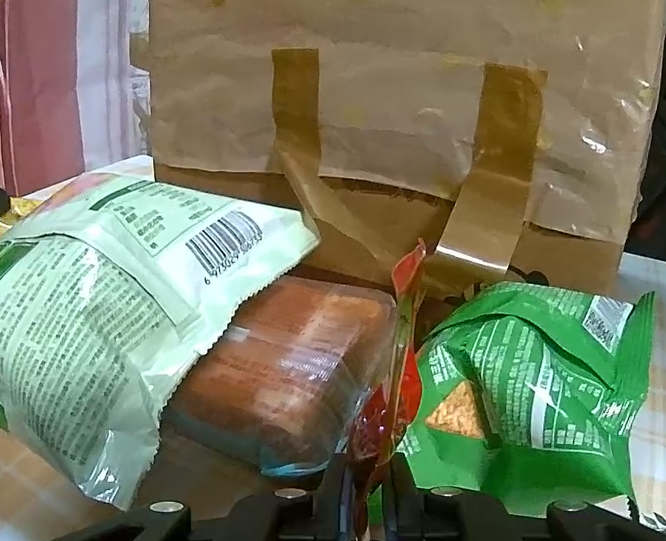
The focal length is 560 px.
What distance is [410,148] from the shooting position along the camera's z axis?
266mm

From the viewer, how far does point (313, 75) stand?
27.7 cm

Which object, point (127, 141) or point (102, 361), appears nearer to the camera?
point (102, 361)

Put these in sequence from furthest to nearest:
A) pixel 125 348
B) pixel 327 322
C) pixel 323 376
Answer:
1. pixel 327 322
2. pixel 323 376
3. pixel 125 348

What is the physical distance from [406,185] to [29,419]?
196mm

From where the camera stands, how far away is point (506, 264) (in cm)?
21.4

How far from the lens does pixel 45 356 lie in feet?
0.51

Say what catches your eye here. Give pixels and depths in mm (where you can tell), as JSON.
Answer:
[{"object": "bright green bag", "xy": [529, 388], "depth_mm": 163}, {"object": "pale green bag", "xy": [87, 326], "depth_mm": 164}, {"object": "orange-brown packet", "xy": [291, 365], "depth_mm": 216}, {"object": "thin red snack wrapper", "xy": [405, 311]}, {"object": "large taped cardboard box", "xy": [407, 104], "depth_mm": 258}]

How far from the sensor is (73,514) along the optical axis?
0.20 meters

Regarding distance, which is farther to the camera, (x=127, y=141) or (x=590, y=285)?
(x=127, y=141)

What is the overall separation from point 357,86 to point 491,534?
231 millimetres

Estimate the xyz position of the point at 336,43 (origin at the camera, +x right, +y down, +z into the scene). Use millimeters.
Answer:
(1, -111, 264)

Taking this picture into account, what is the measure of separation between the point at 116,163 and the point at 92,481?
65.7 centimetres

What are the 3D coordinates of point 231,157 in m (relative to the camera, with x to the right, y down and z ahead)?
(-0.059, -0.066, 0.324)

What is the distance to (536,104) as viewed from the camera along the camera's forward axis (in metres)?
0.23

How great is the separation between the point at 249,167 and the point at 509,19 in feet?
0.54

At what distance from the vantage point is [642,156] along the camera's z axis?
0.714 feet

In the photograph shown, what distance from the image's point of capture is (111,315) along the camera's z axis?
17.0 centimetres
